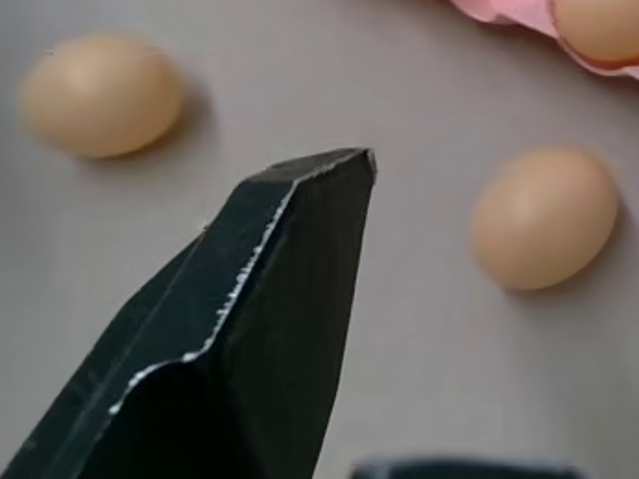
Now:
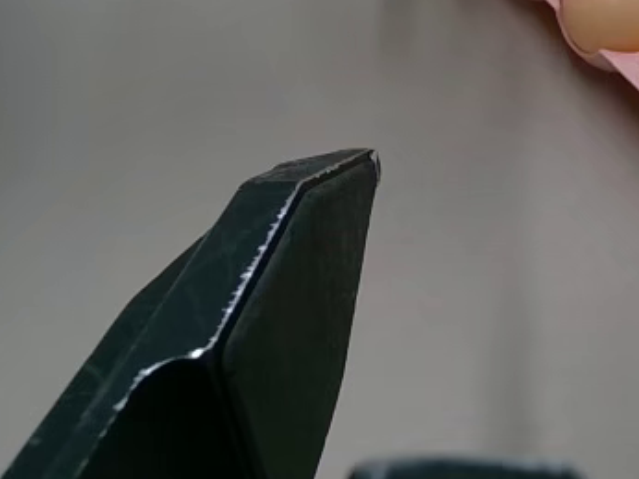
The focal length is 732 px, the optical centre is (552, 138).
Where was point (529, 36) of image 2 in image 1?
[423, 16]
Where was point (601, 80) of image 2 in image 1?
[512, 32]
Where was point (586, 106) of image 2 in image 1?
[508, 65]
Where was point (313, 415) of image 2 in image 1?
on the gripper
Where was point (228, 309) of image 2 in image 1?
on the gripper
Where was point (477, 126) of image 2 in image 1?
[410, 130]
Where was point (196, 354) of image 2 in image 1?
on the gripper
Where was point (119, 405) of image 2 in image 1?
on the gripper
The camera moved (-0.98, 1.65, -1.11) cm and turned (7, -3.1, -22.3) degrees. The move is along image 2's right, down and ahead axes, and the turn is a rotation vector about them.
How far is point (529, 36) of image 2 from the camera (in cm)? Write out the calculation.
Same point in image 1: (423, 16)
Lens distortion: small
Without the rotation = (423, 16) rotated by (-7, 3.1, 22.3) degrees = (502, 74)
Disparity in y = 74 - 36 = 38 px
Pixels from centre = 74 - 138 = -64 px
Depth = (focal length × move down - pixels from centre × move ahead) / disparity = (732 × 1.65 - (-64) × (-1.11)) / 38 = (1207.8 - 71.04) / 38 = 1136.76 / 38 = 29.9 cm
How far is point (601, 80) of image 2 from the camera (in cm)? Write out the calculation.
Same point in image 1: (512, 32)
Lens distortion: small
Without the rotation = (512, 32) rotated by (-7, 3.1, 22.3) degrees = (577, 120)
Disparity in y = 120 - 80 = 40 px
Pixels from centre = 120 - 138 = -18 px
Depth = (focal length × move down - pixels from centre × move ahead) / disparity = (732 × 1.65 - (-18) × (-1.11)) / 40 = (1207.8 - 19.98) / 40 = 1187.82 / 40 = 29.7 cm
